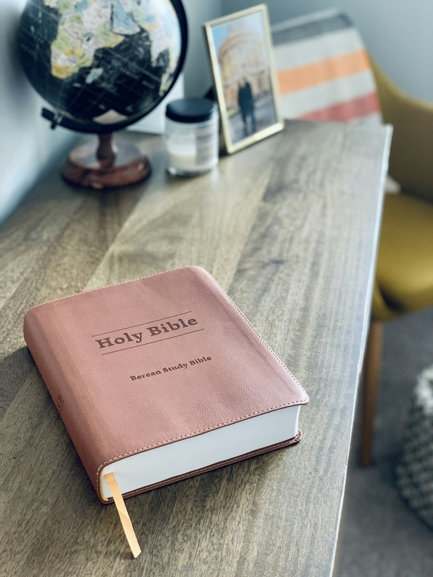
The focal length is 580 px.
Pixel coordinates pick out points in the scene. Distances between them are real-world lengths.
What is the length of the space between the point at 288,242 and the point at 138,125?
46cm

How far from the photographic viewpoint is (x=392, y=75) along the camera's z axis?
1.82 meters

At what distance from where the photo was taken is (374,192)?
0.93 m

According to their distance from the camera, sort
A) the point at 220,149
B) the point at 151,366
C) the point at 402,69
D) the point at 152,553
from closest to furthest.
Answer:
the point at 152,553
the point at 151,366
the point at 220,149
the point at 402,69

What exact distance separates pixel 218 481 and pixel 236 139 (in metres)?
0.69

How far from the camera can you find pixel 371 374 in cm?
135

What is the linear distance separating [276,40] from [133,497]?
4.27ft

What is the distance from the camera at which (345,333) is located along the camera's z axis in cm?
65

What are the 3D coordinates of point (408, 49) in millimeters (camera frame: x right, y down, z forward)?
(580, -724, 1762)

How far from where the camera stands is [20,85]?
85 centimetres

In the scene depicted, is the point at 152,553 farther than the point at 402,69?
No

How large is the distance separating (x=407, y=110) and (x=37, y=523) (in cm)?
134

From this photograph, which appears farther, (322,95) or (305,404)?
(322,95)

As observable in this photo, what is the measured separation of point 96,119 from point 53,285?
0.26 m

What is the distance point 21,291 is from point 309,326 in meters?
0.35

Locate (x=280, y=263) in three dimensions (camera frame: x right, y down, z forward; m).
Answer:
(0.08, -0.03, 0.77)

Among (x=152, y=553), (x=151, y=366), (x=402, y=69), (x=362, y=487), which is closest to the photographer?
(x=152, y=553)

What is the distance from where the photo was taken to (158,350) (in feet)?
1.79

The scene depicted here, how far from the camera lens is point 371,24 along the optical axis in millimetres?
1736

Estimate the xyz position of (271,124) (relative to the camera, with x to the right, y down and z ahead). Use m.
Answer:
(0.10, -0.31, 1.10)

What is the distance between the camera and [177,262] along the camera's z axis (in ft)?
2.49

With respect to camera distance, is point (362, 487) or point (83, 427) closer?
point (83, 427)

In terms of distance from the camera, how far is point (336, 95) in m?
1.56
